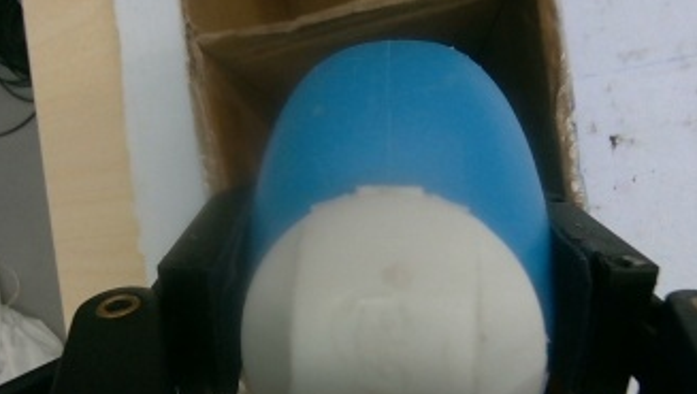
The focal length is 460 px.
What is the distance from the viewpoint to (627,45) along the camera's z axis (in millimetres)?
267

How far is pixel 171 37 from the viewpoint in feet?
1.023

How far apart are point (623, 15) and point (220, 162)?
0.256 meters

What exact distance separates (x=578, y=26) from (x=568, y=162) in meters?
0.209

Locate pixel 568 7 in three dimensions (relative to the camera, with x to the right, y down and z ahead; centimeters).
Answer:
(12.8, -11.1, 27.3)

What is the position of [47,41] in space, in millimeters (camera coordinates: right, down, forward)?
(-226, -117, 342)

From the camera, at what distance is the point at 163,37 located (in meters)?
0.313

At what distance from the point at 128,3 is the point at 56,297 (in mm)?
943

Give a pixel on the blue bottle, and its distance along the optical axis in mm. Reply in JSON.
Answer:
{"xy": [399, 179], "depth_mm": 73}

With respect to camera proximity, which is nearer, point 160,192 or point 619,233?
point 619,233

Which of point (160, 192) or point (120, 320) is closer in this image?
point (120, 320)

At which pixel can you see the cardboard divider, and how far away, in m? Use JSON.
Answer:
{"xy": [346, 28], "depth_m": 0.135}

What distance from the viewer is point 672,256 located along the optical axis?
26.0 cm

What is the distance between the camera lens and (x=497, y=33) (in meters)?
0.149

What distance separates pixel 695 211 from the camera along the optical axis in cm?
26.0

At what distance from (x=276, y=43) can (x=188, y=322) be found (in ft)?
0.294

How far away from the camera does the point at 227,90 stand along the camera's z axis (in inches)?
5.63

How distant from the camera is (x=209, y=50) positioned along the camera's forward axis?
0.428ft

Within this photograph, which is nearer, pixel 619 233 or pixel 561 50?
pixel 561 50
